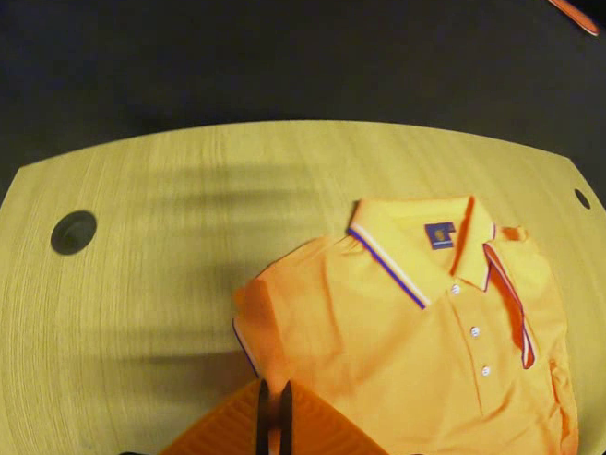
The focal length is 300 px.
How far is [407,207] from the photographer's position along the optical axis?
0.940ft

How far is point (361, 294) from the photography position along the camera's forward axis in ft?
0.721

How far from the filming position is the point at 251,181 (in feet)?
0.938

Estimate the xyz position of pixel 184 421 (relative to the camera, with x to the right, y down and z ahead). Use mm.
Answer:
(-82, 154, 154)

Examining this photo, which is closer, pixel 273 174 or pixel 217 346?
pixel 217 346

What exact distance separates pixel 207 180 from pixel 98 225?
12.1cm

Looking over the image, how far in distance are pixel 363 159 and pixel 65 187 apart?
13.65 inches

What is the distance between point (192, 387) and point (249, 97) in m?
0.335

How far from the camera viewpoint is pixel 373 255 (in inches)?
9.57

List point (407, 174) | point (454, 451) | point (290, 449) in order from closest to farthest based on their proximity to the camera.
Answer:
1. point (290, 449)
2. point (454, 451)
3. point (407, 174)

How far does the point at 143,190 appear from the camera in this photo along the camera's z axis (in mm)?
265

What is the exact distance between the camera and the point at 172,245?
9.24 inches

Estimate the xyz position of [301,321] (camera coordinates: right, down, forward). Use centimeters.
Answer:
(-0.1, 7.7, 20.4)

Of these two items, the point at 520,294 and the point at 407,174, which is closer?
the point at 520,294

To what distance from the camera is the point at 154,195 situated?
10.36 inches

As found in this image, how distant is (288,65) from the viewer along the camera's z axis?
0.901 feet

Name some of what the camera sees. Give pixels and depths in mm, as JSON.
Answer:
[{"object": "pale wooden table", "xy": [127, 296], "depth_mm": 203}, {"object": "orange short-sleeved polo shirt", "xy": [422, 361], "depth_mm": 192}]

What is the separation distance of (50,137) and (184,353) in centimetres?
34.6
